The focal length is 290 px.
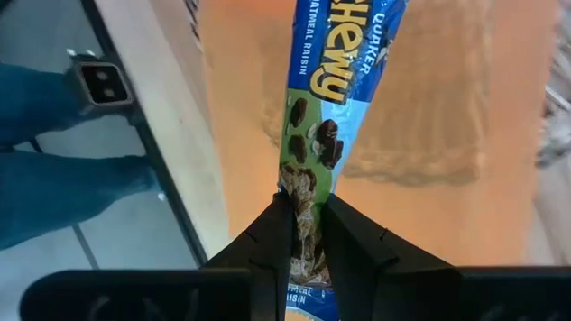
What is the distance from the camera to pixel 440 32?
20.2cm

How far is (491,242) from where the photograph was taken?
22.6 cm

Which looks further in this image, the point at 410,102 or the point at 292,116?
the point at 410,102

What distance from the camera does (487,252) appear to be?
9.00 inches

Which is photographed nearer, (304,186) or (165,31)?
(304,186)

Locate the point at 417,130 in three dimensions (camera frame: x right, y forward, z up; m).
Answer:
(0.100, 0.223, 0.023)

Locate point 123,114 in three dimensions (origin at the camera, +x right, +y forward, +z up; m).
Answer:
(-0.170, 0.304, 0.049)

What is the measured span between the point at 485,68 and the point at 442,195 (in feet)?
0.313

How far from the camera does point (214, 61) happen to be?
0.644 feet

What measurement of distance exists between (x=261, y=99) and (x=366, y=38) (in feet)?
0.610

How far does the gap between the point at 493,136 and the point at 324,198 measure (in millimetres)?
178

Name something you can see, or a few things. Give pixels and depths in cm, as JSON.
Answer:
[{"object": "light blue granola bar", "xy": [336, 79], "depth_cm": 8.3}]

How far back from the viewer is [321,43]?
83mm

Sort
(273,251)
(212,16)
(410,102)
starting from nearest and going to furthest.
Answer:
(273,251) → (212,16) → (410,102)

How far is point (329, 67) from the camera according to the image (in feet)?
0.272

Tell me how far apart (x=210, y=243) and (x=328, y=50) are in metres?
0.289

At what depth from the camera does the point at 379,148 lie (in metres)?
0.236

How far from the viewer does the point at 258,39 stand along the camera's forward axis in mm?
243
